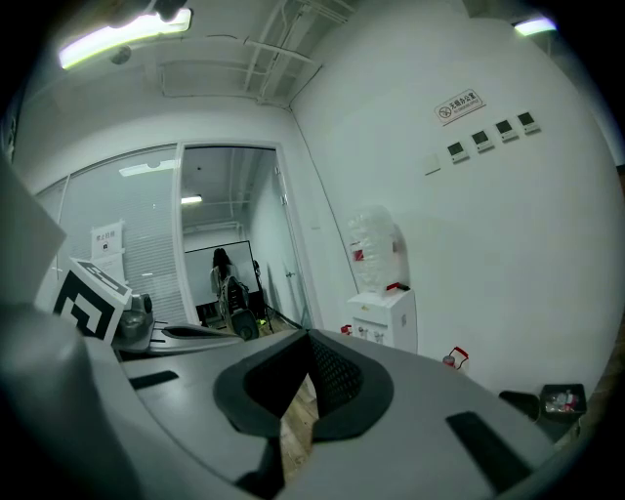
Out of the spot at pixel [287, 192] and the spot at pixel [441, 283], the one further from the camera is the spot at pixel [287, 192].
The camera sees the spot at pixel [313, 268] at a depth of 128.9 centimeters.
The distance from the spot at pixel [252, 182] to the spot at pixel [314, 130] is 257.9 centimeters.
